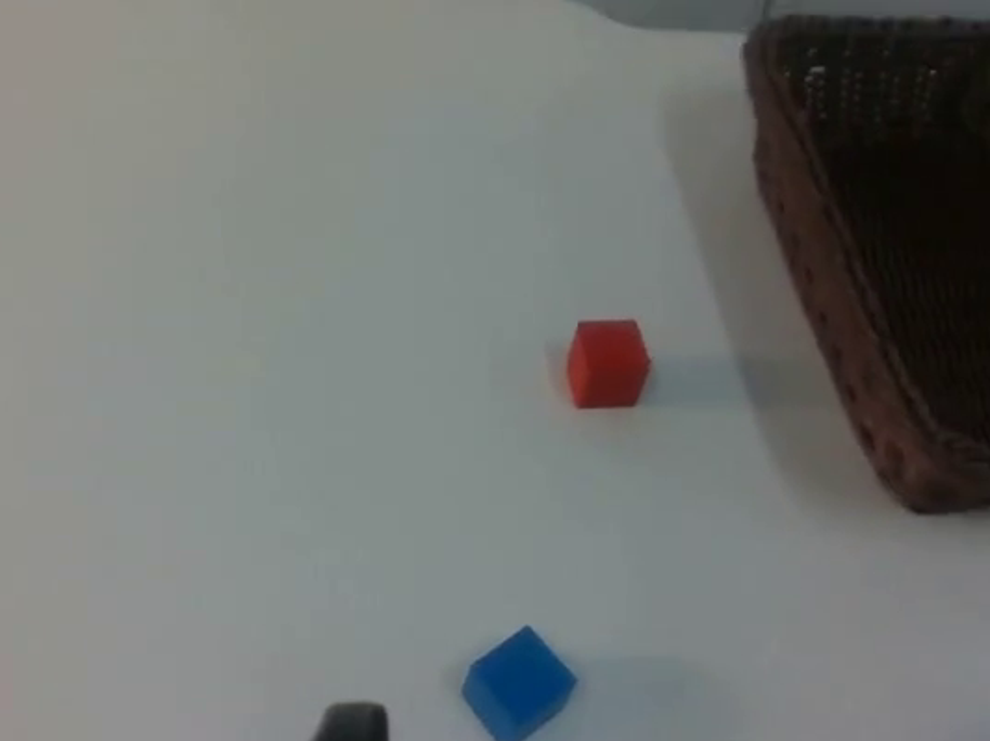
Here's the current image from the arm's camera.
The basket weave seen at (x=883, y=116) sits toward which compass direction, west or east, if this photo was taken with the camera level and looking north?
east
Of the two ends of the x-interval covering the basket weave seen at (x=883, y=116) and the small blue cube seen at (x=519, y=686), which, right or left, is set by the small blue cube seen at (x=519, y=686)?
left
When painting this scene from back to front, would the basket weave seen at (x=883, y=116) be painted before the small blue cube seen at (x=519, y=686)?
yes
